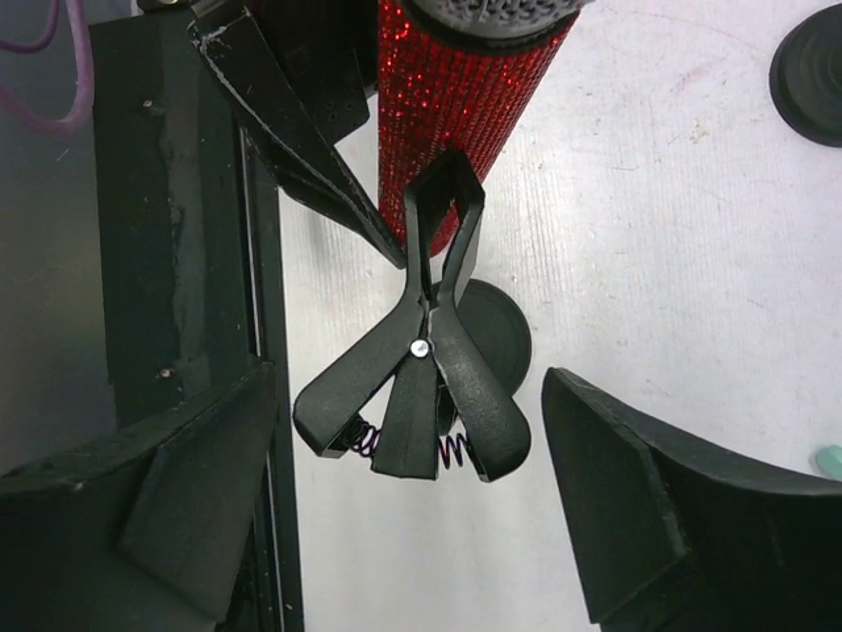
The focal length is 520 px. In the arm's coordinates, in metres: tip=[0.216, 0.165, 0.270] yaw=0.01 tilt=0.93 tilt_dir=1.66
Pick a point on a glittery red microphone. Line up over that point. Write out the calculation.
Glittery red microphone: at (463, 62)
Where the gripper would land: (408, 379)
Error right in the image ≈ 0.017 m
Error up in the image ≈ 0.068 m
Image right, in the arm's axes = (cos(yaw), sin(yaw)) = (cos(0.01), sin(0.01)) = (1.000, 0.010)
Image up, in the arm's axes = (-sin(yaw), cos(yaw)) = (-0.010, 1.000)
Move = error right · image right + error up · image up = 0.017 · (1.000, 0.010) + 0.068 · (-0.010, 1.000) = (0.016, 0.068) m
New position = tip + move = (0.216, 0.165) + (0.016, 0.068) = (0.232, 0.233) m
Length of the move = √(0.016² + 0.068²) = 0.070 m
Lined up before moving (within 0.02 m)? 0.070 ≥ 0.02, so no
